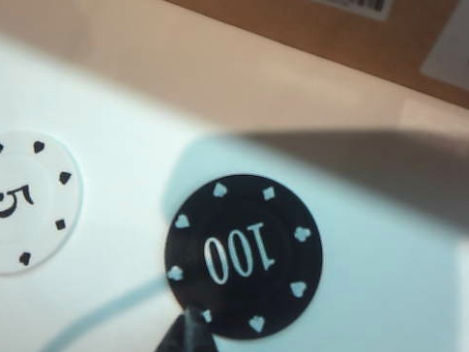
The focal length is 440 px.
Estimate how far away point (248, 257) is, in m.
0.106
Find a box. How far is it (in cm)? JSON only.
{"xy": [421, 2], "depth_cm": 7.6}
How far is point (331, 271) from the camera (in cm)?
10.3
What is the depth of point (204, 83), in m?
0.119
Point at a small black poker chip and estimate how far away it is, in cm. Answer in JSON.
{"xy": [244, 252], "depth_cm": 10.6}
